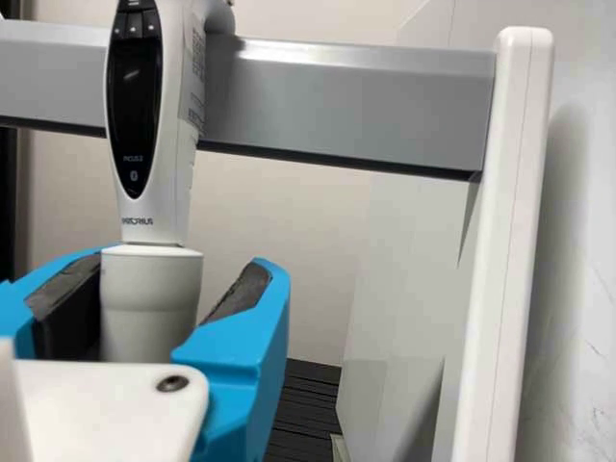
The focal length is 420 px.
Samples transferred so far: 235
Question: Give the depth of point (160, 32) relative to the camera. Report lengths in centimeters. Roughly is fine.
Answer: Estimated at 15 cm.

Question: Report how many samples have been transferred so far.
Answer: 235 samples

Question: Which of the two, point (90, 34) or point (509, 301), is further from the camera?
Answer: Point (90, 34) lies farther out.

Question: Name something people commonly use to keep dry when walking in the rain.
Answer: An umbrella

Question: Work out how far the pipette at (152, 144) is from the camera's viewpoint. Report lengths in centimeters. Roughly is fine.
Answer: It's 15 cm away.

Question: Depth reading at point (539, 152), in centimeters? Roughly is fine.
Answer: I'd say 15 cm.

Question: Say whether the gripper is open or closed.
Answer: Open, around a white device

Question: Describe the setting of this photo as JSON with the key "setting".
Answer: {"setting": "indoors, beside a grey and white rack, with a pale wall behind"}

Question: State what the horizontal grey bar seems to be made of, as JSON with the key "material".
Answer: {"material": "metal"}

